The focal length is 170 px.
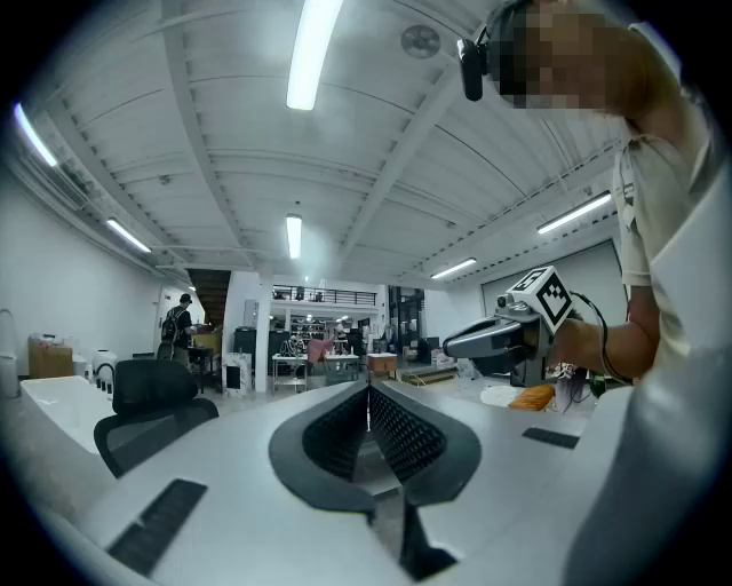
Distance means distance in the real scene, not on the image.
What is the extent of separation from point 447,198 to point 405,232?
3.143 ft

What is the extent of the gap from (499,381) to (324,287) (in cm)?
530.5

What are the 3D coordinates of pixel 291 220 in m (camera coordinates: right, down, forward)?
(-0.911, -0.911, 1.952)

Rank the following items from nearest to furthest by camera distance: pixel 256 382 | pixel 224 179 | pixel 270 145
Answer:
pixel 270 145 < pixel 224 179 < pixel 256 382

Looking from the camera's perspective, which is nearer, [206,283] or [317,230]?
[317,230]

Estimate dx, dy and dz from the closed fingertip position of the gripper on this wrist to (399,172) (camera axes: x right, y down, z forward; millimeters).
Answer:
(350, -1283, 1404)

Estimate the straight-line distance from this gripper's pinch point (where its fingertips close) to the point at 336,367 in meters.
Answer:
4.243

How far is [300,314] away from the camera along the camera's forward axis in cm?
496.7

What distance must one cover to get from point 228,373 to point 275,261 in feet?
8.603

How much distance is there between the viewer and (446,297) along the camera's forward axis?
506.6 cm

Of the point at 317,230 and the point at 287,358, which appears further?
the point at 287,358

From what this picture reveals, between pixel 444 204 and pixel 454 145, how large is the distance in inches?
35.21

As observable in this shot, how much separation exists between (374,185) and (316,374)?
4.098 metres

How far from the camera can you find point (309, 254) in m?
3.542

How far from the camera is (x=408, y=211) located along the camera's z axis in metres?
2.316

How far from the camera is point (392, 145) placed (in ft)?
4.495

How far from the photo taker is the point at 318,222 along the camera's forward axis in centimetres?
254.7

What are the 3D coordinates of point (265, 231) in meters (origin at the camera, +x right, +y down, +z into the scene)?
(-1.709, -1.073, 2.659)

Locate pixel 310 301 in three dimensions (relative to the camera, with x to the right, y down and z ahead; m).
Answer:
(-1.612, 0.245, 5.012)

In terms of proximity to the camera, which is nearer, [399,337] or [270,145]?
[270,145]

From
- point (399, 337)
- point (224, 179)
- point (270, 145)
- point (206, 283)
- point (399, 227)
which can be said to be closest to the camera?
point (270, 145)

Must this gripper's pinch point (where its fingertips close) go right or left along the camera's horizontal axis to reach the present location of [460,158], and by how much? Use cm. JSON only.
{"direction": "right", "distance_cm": 102.3}

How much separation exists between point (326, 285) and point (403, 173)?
160.01 inches

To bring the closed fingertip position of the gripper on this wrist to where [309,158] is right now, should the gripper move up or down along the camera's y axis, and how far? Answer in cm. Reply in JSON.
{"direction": "up", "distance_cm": 145.7}

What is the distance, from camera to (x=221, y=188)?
160.5 centimetres

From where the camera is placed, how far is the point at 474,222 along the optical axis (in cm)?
247.4

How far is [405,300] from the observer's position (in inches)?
229.44
